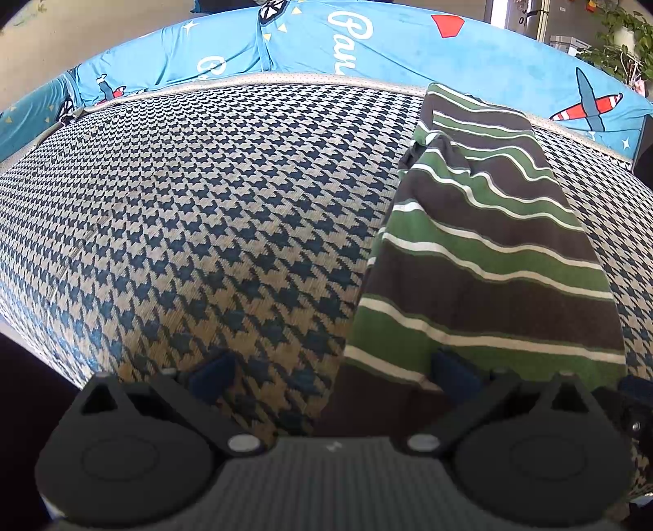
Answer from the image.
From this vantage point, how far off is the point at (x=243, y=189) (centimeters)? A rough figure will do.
25 cm
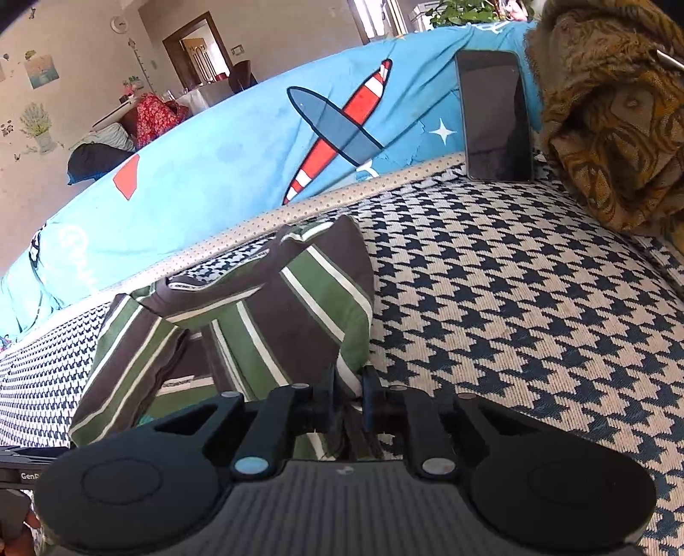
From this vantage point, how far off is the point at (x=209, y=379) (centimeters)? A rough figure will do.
22 cm
